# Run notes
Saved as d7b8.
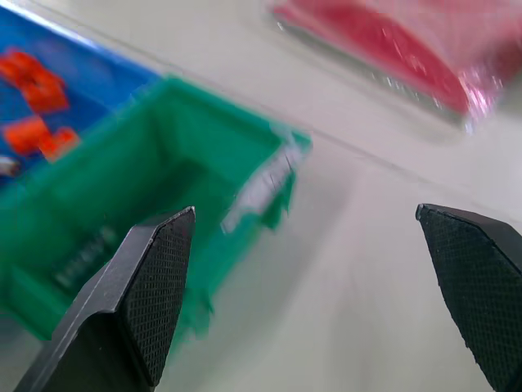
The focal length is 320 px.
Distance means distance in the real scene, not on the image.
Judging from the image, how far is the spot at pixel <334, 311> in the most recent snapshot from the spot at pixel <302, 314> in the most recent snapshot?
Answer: 2.0 centimetres
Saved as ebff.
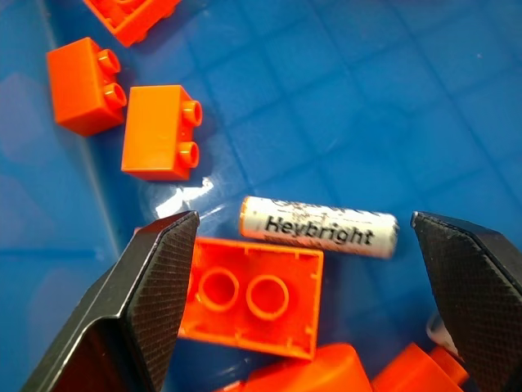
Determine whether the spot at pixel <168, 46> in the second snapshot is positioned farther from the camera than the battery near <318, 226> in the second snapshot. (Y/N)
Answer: Y
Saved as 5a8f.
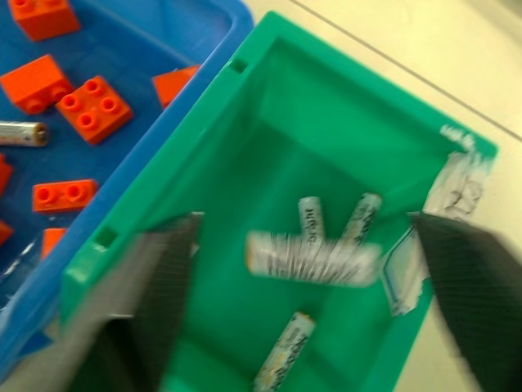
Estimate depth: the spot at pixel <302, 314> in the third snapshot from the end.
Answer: 20.5 centimetres
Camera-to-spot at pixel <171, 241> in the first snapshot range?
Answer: 8.0 centimetres
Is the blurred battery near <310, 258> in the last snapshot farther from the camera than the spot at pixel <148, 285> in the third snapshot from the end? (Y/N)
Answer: Y
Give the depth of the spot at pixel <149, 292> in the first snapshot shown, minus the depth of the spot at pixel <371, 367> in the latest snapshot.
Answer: -6.3 centimetres
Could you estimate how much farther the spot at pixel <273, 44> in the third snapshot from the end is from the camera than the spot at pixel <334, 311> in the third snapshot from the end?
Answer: 18.8 centimetres
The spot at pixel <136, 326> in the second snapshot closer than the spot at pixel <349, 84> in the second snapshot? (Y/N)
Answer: Y
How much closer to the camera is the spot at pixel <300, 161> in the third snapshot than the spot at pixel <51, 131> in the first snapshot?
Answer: 6.8 centimetres
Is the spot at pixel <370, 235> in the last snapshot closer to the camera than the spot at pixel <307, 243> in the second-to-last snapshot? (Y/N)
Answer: N
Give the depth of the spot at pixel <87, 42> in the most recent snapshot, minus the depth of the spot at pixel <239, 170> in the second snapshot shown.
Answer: 8.1 centimetres
